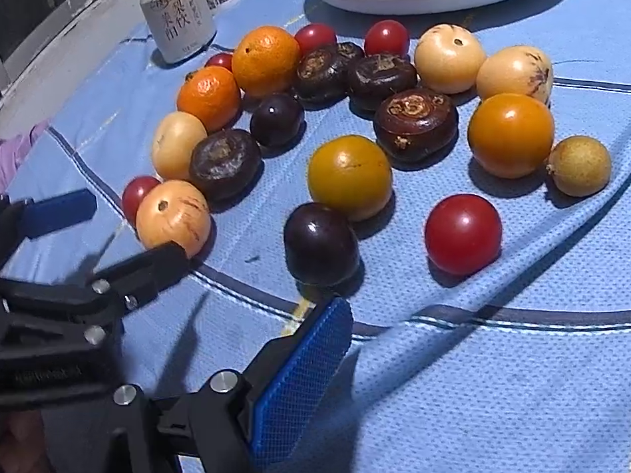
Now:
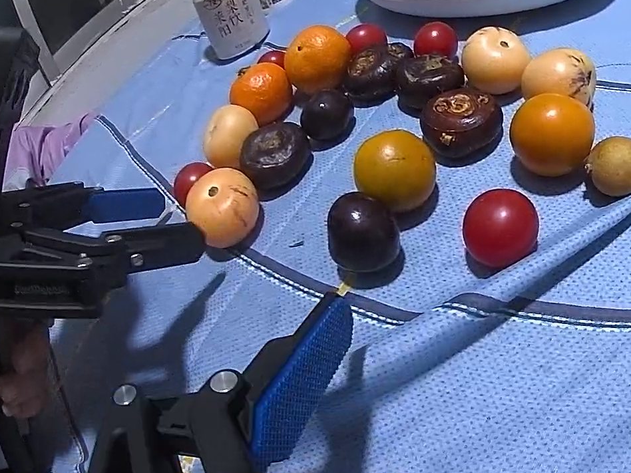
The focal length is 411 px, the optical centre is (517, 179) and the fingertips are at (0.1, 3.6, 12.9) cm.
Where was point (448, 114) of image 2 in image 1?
[403, 117]
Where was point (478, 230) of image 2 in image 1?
[441, 238]
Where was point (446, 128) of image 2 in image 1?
[402, 131]
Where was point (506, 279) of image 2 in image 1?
[474, 288]
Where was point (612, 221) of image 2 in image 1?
[577, 223]
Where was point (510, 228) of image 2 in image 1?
[474, 235]
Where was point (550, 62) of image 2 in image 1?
[507, 60]
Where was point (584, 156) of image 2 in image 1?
[544, 157]
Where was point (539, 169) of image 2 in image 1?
[499, 172]
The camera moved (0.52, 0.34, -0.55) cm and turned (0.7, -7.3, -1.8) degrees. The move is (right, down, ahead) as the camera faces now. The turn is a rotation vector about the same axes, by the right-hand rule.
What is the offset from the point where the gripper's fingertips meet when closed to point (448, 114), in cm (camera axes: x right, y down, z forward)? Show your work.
Same point in image 1: (403, 117)
Lens distortion: too large to triangulate
Depth by eye: about 19.8 cm
Right of the camera = (x - centre x) * depth / focal length = (448 - 517) * 19.8 / 411 = -3.3 cm
Down from the camera = (y - centre y) * depth / focal length = (114 - 179) * 19.8 / 411 = -3.1 cm
From the fingertips = (right, down, depth) - fingertips = (-3.3, -3.1, 19.8) - (0.1, 3.6, 12.9) = (-3.4, -6.7, 6.9) cm
If I closed now, would that point be between the fingertips? no
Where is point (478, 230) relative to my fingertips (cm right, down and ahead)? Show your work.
Same point in image 1: (441, 238)
Lens distortion: too large to triangulate
Depth by eye: about 15.1 cm
Right of the camera = (x - centre x) * depth / focal length = (478 - 517) * 15.1 / 411 = -1.4 cm
Down from the camera = (y - centre y) * depth / focal length = (230 - 179) * 15.1 / 411 = 1.9 cm
From the fingertips = (right, down, depth) - fingertips = (-1.4, 1.9, 15.1) - (0.1, 3.6, 12.9) = (-1.5, -1.7, 2.2) cm
If I closed now, would that point be between the fingertips? no
